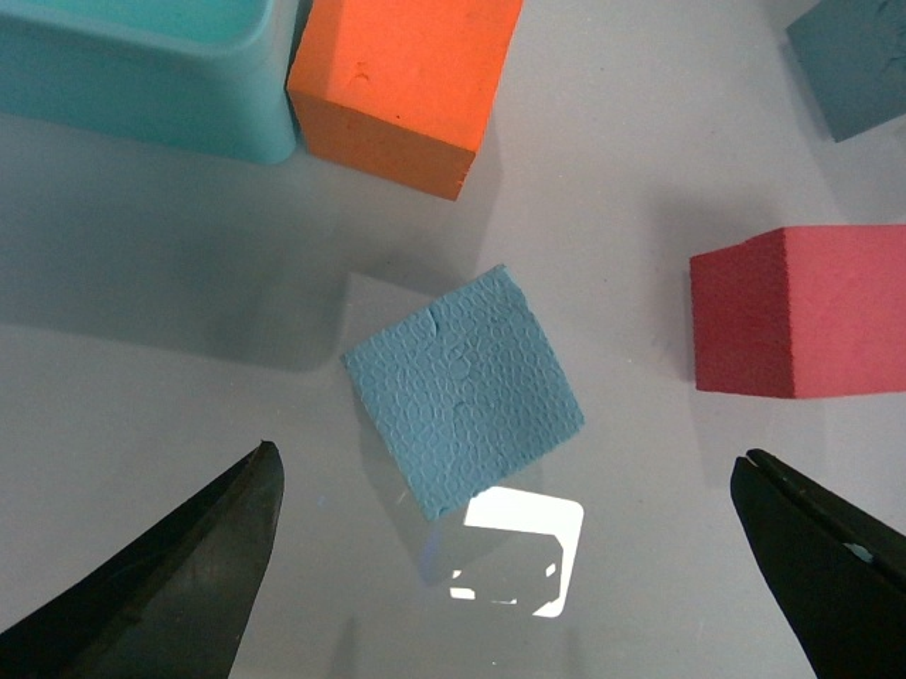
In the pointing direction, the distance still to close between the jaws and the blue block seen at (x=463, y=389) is 6 centimetres.
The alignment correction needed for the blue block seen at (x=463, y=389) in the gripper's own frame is 1 centimetre left and 3 centimetres down.
